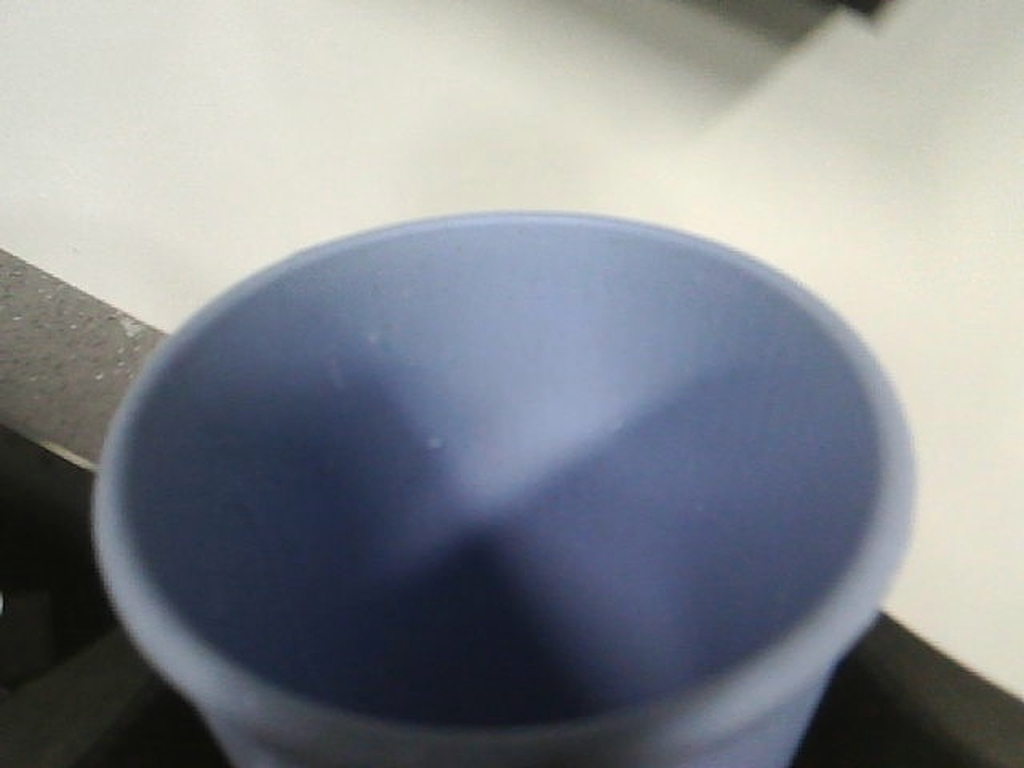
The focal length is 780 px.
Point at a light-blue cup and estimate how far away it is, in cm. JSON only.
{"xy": [512, 512], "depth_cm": 14.0}
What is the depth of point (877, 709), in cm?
7.8
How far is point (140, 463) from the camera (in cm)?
8.9
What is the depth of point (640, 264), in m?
0.118
